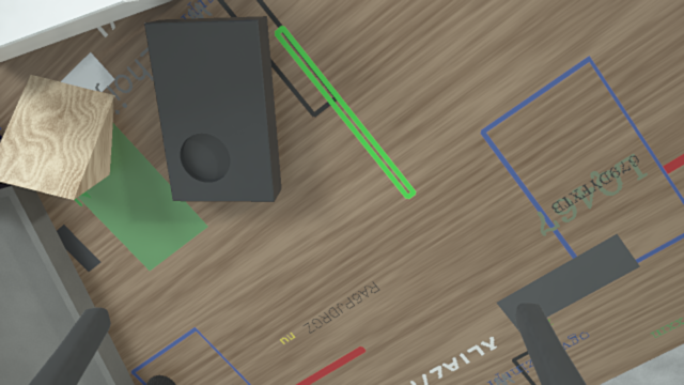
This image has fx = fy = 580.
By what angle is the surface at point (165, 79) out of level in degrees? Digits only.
0
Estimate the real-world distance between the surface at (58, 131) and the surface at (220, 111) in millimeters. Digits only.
85
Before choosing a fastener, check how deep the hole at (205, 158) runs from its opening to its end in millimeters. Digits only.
4
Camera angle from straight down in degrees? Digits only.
23
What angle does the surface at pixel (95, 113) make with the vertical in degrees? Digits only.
51
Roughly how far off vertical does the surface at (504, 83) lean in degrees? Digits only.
90
